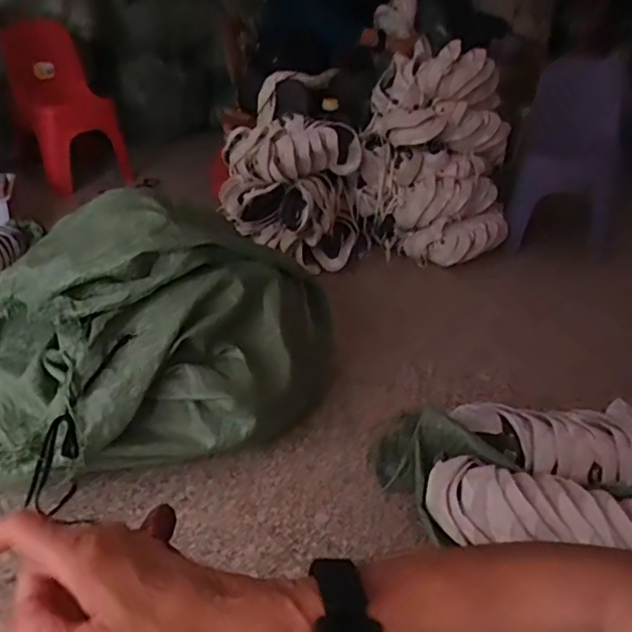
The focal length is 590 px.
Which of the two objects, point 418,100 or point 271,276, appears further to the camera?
point 418,100

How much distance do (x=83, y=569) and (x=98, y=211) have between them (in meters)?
0.826

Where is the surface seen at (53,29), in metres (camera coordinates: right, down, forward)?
(-0.942, -1.028, 2.122)

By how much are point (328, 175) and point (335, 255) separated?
0.751 ft

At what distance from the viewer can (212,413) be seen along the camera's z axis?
3.356 feet

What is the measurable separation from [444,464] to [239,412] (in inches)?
13.91

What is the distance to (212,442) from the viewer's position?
1.022 meters

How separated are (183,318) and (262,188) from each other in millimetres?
791

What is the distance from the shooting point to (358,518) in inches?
40.05

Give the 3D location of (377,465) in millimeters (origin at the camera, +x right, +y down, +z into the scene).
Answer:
(116, 281, 1110)

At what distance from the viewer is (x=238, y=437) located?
101.6 centimetres

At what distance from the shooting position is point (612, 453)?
3.268 ft

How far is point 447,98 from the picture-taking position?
1613 millimetres

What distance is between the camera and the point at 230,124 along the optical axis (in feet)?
7.497

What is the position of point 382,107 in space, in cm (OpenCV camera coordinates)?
(19.1, -59.5, 168.3)

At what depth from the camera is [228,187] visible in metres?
1.687

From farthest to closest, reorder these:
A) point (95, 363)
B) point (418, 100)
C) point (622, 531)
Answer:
point (418, 100)
point (95, 363)
point (622, 531)

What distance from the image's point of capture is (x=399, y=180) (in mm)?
1733

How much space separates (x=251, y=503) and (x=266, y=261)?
0.438 m

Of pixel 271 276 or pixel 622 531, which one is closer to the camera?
pixel 622 531

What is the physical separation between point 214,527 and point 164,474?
164 millimetres

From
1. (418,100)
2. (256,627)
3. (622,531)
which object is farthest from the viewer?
(418,100)

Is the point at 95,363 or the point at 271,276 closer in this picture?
the point at 95,363
